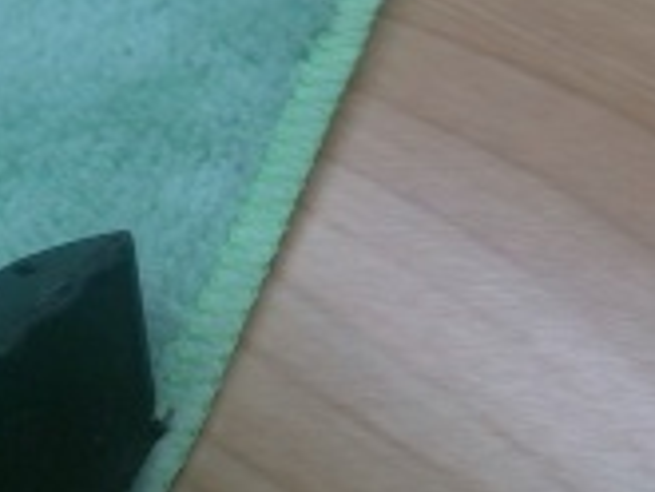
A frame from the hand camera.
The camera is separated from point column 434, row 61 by 0.116 m.
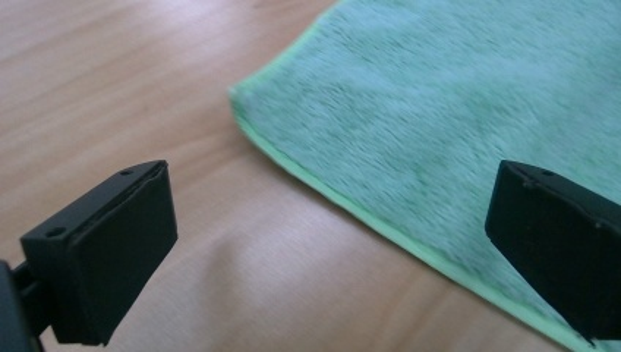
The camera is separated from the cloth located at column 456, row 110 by 0.150 m.
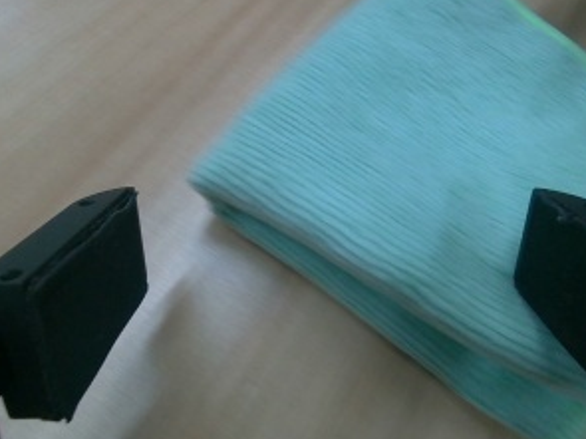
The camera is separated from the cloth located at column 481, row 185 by 0.112 m.
